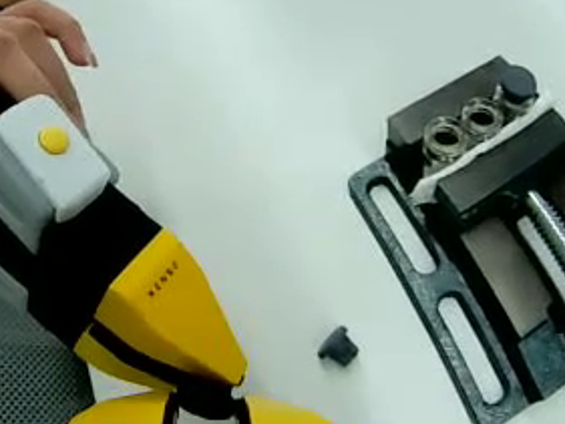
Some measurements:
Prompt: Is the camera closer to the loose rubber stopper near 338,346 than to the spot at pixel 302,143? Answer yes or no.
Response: yes

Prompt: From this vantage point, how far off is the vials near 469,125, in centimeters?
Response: 18.3

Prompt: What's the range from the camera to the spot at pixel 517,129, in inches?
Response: 7.0

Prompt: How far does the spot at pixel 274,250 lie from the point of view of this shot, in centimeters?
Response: 23.8

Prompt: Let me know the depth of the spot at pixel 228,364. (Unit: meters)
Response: 0.119

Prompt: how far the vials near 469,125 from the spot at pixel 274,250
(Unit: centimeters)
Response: 12.3

